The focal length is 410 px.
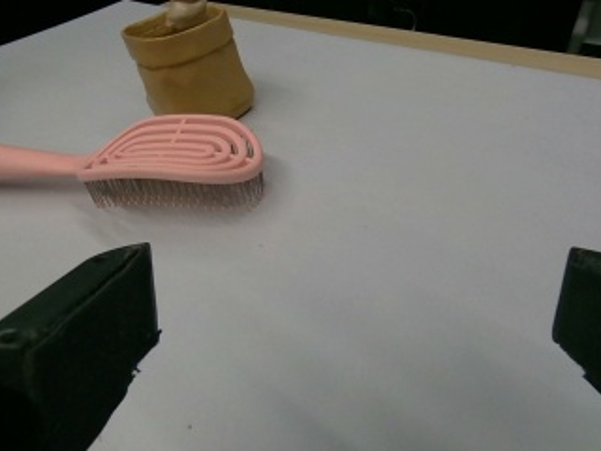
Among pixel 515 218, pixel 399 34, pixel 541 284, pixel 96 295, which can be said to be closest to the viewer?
pixel 96 295

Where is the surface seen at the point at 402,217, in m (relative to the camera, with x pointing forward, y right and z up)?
(0.234, 0.059, 0.005)

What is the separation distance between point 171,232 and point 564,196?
231mm

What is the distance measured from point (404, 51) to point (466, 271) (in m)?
0.277

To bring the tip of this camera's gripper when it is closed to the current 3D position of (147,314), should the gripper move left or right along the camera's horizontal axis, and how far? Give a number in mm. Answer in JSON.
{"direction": "left", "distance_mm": 42}

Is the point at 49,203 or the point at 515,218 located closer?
the point at 515,218

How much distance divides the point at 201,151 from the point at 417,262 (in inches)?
5.71

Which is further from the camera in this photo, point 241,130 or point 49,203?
point 49,203

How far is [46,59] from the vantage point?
0.509 metres

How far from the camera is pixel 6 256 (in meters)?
0.254

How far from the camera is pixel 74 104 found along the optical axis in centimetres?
40.3

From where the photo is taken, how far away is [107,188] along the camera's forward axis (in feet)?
0.875

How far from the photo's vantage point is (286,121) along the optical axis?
0.329 m

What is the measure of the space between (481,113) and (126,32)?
0.269 metres

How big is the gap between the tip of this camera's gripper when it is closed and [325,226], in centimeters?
12.5

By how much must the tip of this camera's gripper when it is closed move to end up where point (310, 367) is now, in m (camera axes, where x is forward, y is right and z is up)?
(0.064, -0.008, -0.055)

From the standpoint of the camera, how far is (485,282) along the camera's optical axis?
194 mm

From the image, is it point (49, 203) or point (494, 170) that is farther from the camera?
point (49, 203)

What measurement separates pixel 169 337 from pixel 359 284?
3.75 inches

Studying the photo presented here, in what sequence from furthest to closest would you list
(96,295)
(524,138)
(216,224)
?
(524,138) > (216,224) > (96,295)

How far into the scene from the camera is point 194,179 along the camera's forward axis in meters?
0.229

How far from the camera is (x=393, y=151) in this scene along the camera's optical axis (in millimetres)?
281

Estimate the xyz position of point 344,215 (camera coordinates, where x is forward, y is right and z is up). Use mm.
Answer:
(242, 26, 6)

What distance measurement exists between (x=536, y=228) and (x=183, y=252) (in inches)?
7.68

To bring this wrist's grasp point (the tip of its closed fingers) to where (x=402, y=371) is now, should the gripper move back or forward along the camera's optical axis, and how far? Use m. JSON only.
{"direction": "forward", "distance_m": 0.057}

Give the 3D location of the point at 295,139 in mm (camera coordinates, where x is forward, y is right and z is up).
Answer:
(307, -3, 64)

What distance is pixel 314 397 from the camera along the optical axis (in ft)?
0.546
